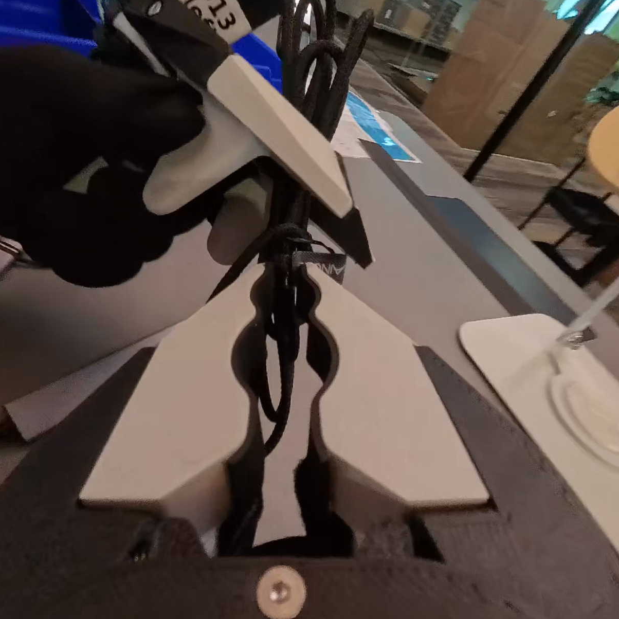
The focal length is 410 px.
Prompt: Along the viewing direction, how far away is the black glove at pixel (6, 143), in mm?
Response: Its depth is about 159 mm.

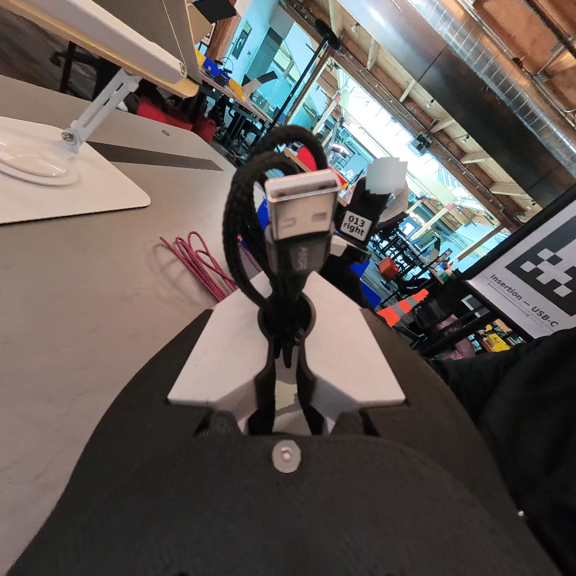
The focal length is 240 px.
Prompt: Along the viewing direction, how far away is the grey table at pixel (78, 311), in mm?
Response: Its depth is about 204 mm.

